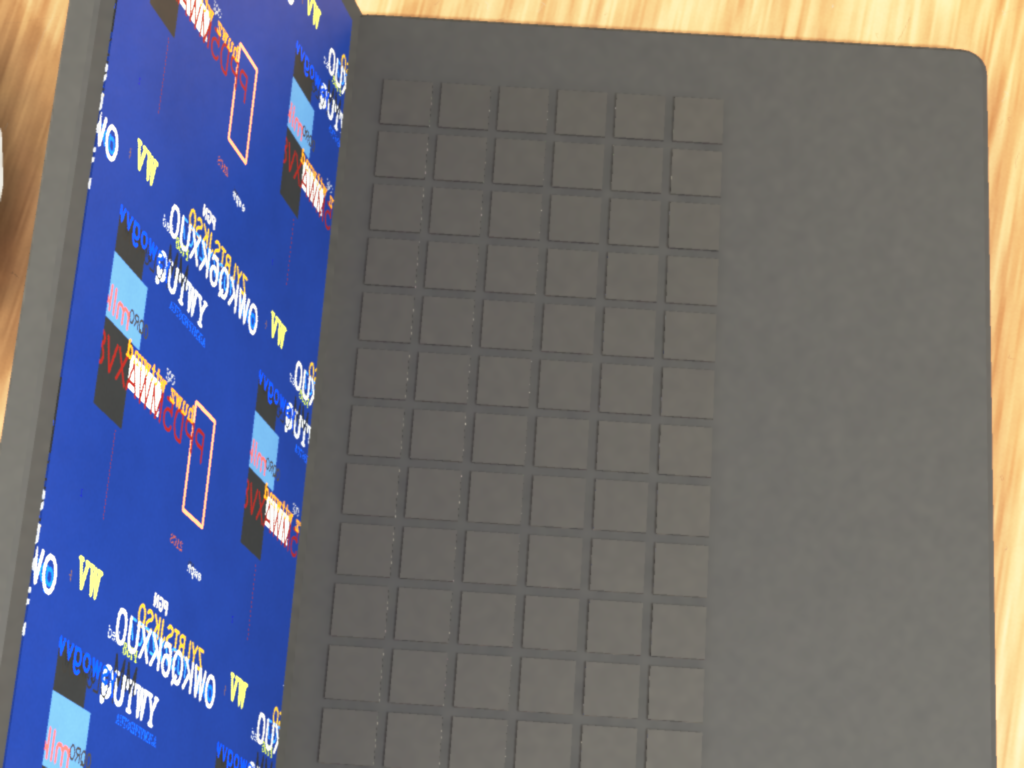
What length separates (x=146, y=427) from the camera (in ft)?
1.813

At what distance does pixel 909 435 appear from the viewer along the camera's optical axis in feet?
2.265

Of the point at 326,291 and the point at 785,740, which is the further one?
the point at 326,291

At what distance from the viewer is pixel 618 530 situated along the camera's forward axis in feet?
2.223

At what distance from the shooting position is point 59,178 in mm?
513

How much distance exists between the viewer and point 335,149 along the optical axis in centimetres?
71.1

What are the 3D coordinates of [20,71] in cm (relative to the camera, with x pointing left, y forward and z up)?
(16.4, 74.8, 10.4)

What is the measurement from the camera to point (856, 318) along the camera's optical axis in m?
0.704

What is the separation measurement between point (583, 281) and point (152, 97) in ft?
0.620

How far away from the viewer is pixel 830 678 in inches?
26.08

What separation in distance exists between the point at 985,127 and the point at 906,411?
4.10 inches

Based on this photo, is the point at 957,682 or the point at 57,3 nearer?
the point at 957,682

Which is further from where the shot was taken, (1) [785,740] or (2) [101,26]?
(1) [785,740]

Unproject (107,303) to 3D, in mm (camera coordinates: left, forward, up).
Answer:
(96, 530, 19)

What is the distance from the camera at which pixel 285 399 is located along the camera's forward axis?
658mm

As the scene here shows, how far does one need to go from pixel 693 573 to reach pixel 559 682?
5.2cm

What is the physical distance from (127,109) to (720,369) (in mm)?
229
